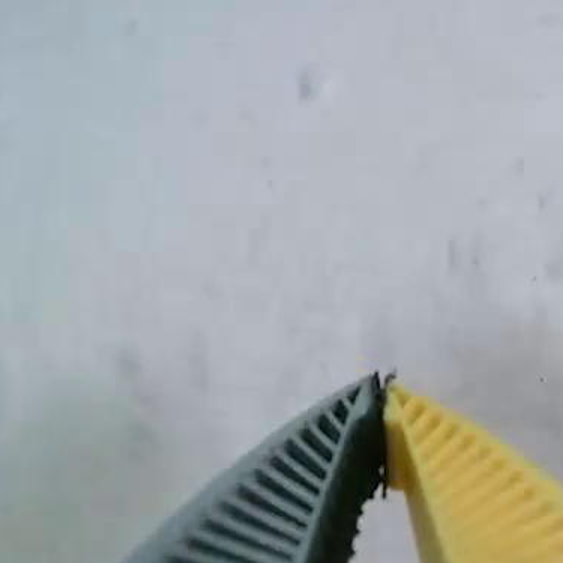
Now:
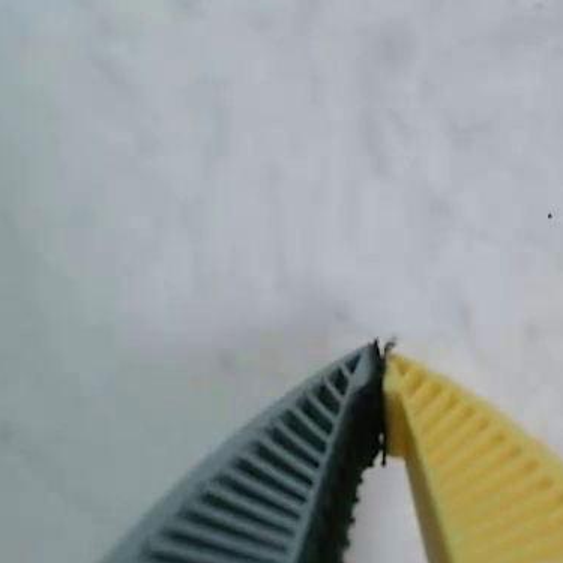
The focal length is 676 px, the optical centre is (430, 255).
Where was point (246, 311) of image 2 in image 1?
out of view
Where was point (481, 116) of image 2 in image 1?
hidden
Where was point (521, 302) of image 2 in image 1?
out of view
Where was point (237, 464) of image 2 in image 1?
on the gripper
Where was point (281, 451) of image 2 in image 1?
on the gripper
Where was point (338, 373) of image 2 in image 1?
on the gripper
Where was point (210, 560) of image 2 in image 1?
on the gripper
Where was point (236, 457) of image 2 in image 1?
on the gripper
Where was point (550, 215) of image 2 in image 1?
hidden
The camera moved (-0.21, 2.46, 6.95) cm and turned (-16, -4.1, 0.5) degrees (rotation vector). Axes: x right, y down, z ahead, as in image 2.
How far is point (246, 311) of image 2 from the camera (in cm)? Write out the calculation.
In image 1: out of view, so can't triangulate
Estimated depth ≈ 15.6 cm
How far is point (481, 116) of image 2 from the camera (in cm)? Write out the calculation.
In image 1: hidden, so can't triangulate
Estimated depth ≈ 16.4 cm
